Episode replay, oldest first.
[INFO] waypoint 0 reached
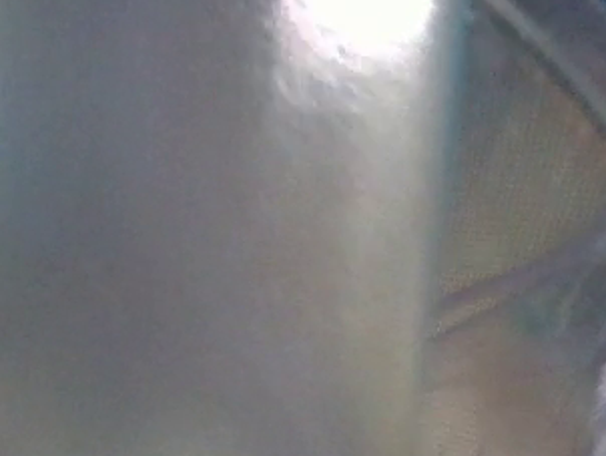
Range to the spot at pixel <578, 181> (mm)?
338 mm
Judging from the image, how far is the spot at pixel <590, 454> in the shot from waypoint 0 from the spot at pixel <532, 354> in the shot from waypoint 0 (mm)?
83 mm
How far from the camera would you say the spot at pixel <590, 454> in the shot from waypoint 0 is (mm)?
259 mm
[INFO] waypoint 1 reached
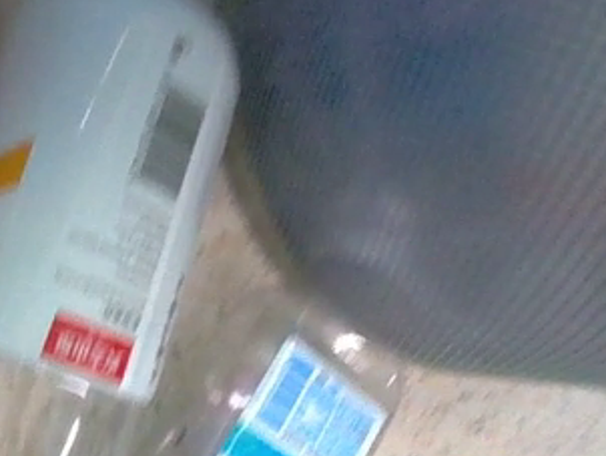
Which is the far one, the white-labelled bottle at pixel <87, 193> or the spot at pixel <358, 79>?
The spot at pixel <358, 79>
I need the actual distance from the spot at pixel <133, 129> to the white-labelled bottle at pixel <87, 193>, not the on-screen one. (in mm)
20 mm
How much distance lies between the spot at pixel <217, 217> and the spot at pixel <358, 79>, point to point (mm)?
80 mm
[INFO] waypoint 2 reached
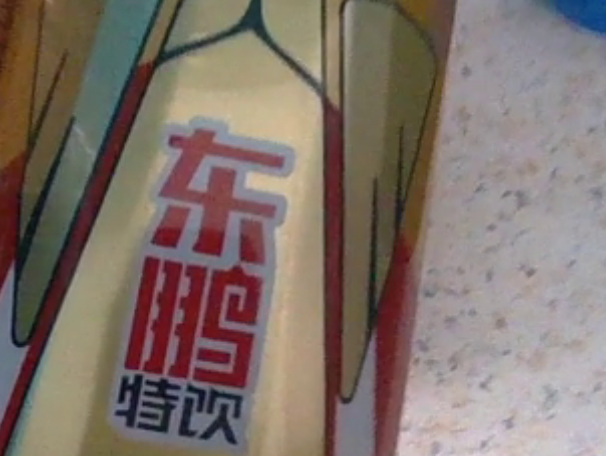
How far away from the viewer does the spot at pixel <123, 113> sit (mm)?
95 mm
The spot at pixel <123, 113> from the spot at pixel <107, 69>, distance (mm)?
7 mm
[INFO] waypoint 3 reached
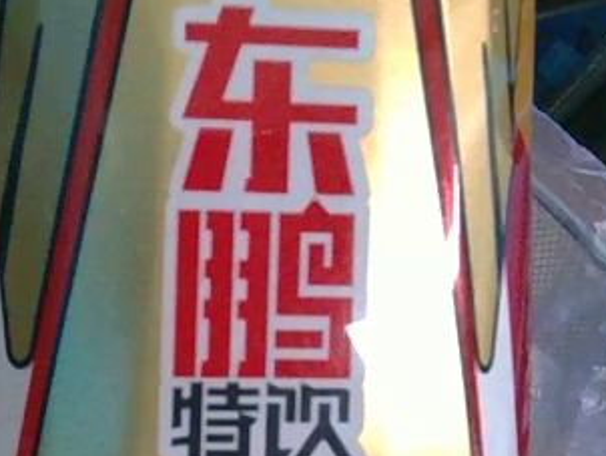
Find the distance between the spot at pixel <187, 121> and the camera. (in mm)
67 mm
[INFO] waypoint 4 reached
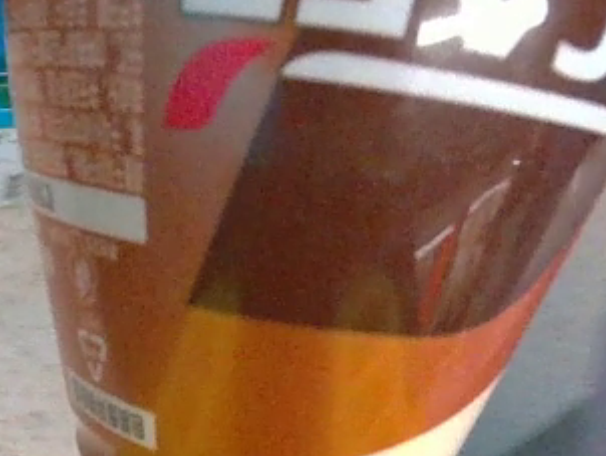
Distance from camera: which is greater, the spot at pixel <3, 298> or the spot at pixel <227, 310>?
The spot at pixel <3, 298>
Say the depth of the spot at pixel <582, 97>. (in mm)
55 mm
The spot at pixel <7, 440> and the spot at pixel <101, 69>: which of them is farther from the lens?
The spot at pixel <7, 440>
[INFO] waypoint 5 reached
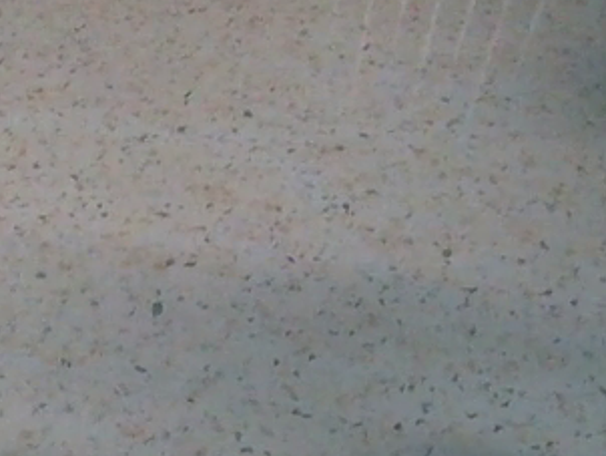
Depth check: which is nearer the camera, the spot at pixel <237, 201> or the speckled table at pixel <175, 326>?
The speckled table at pixel <175, 326>
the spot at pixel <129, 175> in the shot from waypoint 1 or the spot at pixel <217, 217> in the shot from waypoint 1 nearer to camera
The spot at pixel <129, 175> in the shot from waypoint 1
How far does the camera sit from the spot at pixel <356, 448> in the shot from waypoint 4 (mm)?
59 mm
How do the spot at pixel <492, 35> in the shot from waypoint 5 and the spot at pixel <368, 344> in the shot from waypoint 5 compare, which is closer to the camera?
The spot at pixel <368, 344> in the shot from waypoint 5
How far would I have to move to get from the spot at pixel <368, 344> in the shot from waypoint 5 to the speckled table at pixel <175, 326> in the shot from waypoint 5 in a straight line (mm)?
55 mm
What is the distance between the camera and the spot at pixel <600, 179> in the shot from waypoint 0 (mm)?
333 mm
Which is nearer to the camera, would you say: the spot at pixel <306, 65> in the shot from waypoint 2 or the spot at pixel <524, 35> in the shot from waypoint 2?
The spot at pixel <306, 65> in the shot from waypoint 2
